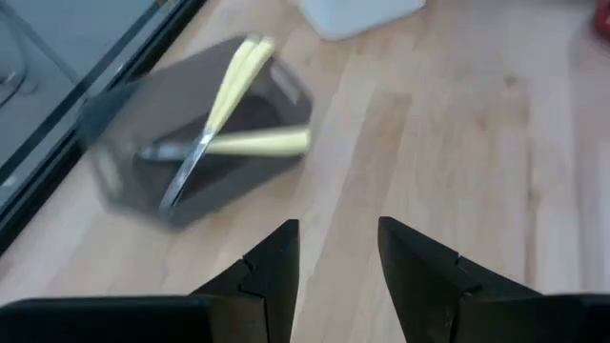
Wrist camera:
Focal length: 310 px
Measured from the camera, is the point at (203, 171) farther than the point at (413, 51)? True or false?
False.
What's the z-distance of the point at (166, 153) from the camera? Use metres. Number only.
0.337
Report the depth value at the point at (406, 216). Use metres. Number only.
0.315
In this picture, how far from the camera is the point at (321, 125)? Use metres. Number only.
0.371
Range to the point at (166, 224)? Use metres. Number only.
0.287
